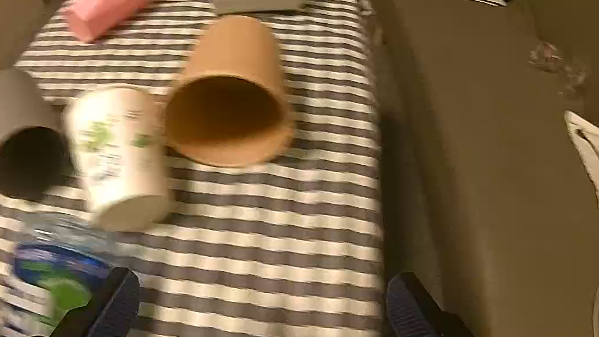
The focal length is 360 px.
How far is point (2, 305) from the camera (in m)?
0.197
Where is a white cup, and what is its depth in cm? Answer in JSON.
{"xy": [114, 132], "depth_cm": 20.7}
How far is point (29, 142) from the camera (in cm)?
26.5
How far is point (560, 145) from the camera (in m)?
0.544
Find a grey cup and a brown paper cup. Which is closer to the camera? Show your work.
Grey cup: pixel (30, 119), depth ≈ 21.1 cm
Brown paper cup: pixel (227, 111), depth ≈ 29.2 cm
Comparison: 21.1 < 29.2
Answer: grey cup
